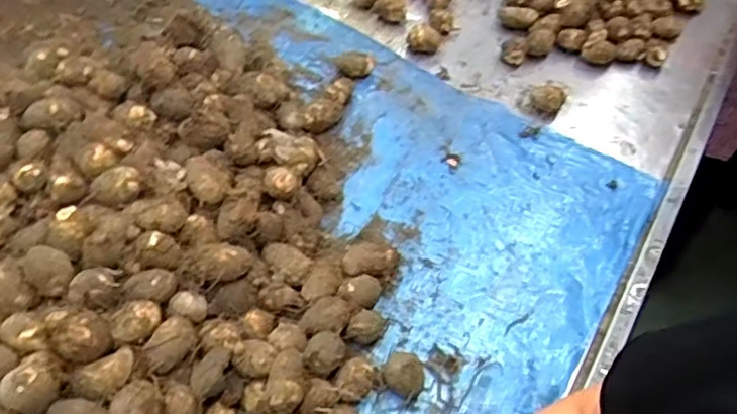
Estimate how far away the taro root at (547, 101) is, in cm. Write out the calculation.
Opposite edges: (528, 97), (566, 97)
Real span ≈ 5.2 cm
Span in the image = 566 - 528 = 38 px
Focal length ≈ 650 px
Distance from the camera = focal length * real span / span in the image = 650 * 5.2 / 38 = 88.9 cm
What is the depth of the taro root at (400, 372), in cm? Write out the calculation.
Opposite edges: (404, 352), (404, 398)
Real span ≈ 4.5 cm
Span in the image = 398 - 352 = 46 px
Distance from the camera = focal length * real span / span in the image = 650 * 4.5 / 46 = 63.6 cm
